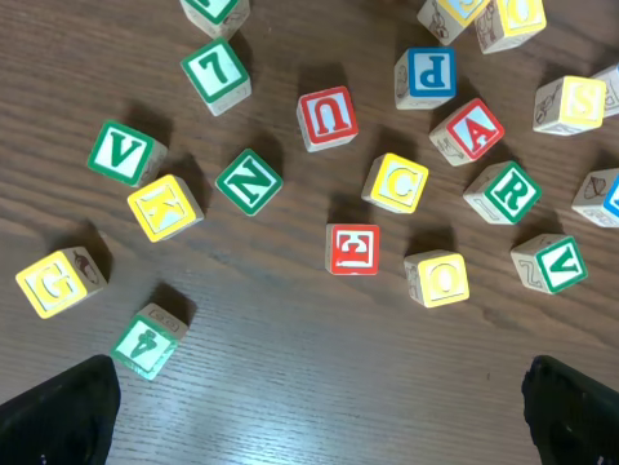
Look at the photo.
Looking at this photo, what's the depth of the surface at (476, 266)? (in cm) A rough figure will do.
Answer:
29 centimeters
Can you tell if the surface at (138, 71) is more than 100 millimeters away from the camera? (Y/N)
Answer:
Y
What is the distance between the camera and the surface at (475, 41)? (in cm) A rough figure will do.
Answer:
29 centimeters
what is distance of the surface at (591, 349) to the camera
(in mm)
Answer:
303 millimeters
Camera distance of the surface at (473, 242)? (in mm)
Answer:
292 millimeters
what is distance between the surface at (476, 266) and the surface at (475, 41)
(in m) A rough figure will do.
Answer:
0.16 meters
